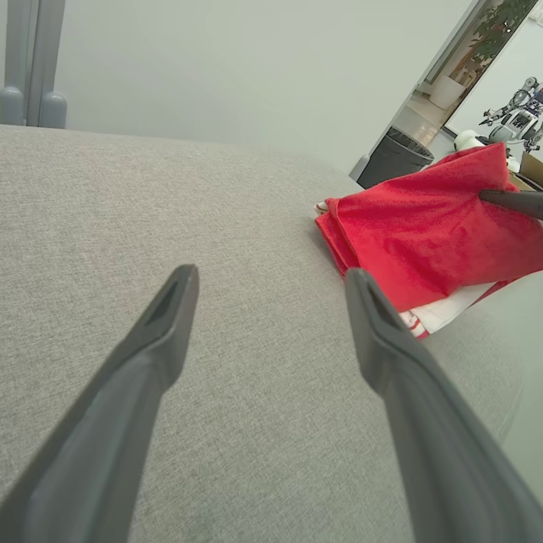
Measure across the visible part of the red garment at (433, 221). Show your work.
True span ≈ 12.7 cm
Edge pixels: (416, 174), (457, 288)
Apparent span = sqrt((457 - 416)^2 + (288 - 174)^2) = 121 px
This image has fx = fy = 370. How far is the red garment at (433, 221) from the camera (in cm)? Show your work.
Distance from the camera = focal length * true span / apparent span = 370 * 12.7 / 121 = 38.8 cm
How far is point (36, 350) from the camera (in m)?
0.198
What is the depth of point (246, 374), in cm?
25.0
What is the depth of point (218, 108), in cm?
86.0
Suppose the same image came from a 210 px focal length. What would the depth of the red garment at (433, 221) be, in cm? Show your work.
Distance from the camera = focal length * true span / apparent span = 210 * 12.7 / 121 = 22.0 cm
